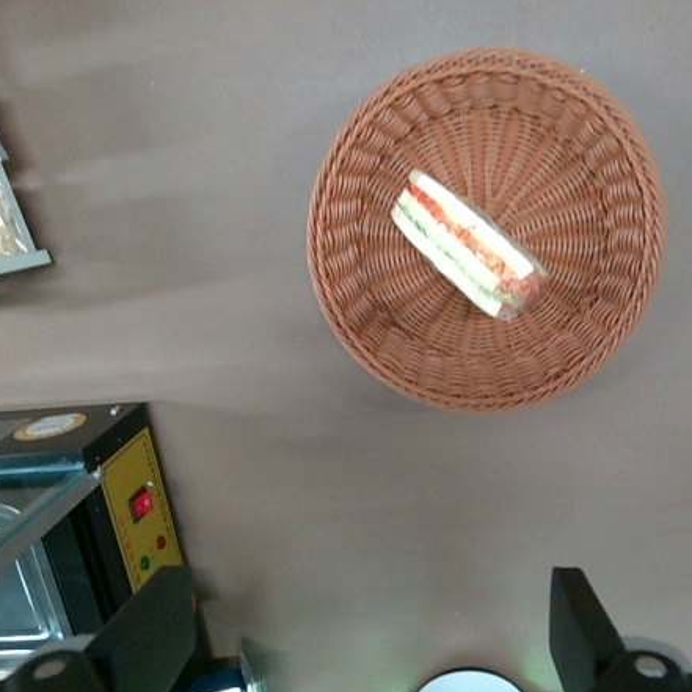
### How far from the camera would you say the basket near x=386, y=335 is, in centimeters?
around 56.3cm

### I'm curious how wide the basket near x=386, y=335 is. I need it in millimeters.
around 290mm

